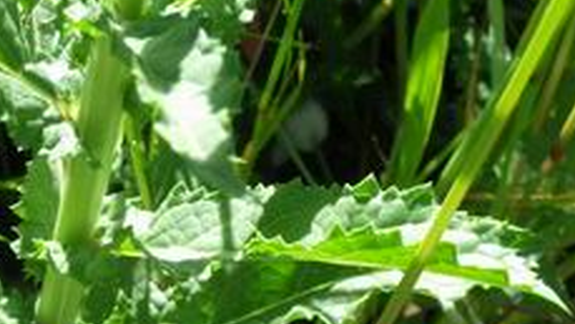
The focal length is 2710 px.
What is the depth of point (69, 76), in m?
0.553
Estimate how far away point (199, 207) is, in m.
0.561
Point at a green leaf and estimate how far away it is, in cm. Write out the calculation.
Position in the image: (307, 264)
Opposite edges: (121, 249), (513, 239)
Size in the image = √((513 - 121)² + (249 - 239)²) = 392 px
Actual size ≈ 8.2 cm
Distance from the camera = focal length × actual size / size in the image = 2710 × 8.2 / 392 = 56.7 cm
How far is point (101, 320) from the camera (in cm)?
59.8
